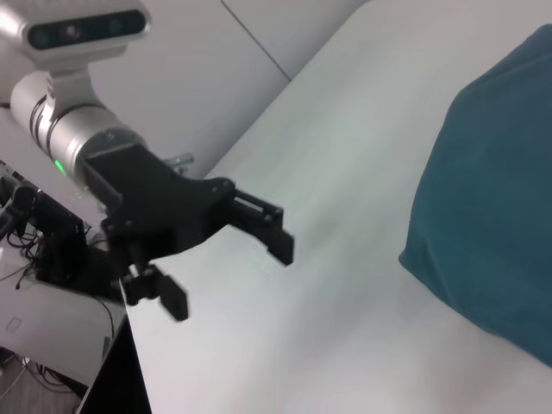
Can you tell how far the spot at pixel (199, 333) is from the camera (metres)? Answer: 0.540 m
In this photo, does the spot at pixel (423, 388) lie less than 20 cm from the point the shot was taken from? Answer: No
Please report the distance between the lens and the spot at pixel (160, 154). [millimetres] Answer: 843 mm
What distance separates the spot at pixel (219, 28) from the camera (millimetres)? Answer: 806 mm
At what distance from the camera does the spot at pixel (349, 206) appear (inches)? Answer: 19.6 in
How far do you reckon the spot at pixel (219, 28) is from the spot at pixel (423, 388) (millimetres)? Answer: 647 mm
